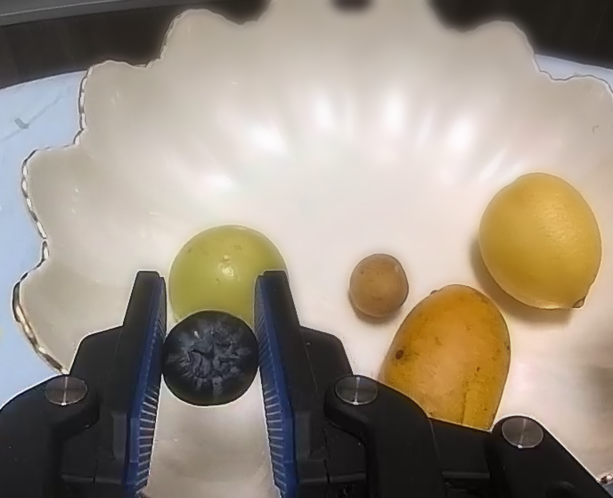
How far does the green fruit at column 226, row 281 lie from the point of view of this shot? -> 19.7 centimetres
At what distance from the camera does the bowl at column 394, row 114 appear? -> 29.8 centimetres
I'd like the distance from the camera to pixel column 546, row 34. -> 67.5 centimetres
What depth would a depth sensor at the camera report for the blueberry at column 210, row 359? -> 11.0 centimetres
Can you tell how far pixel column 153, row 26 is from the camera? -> 54.8 centimetres
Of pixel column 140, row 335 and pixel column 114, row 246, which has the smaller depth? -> pixel column 140, row 335
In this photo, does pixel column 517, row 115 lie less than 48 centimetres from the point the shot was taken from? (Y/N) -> Y
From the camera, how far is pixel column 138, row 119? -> 24.2 centimetres
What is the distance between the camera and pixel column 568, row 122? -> 26.2 centimetres
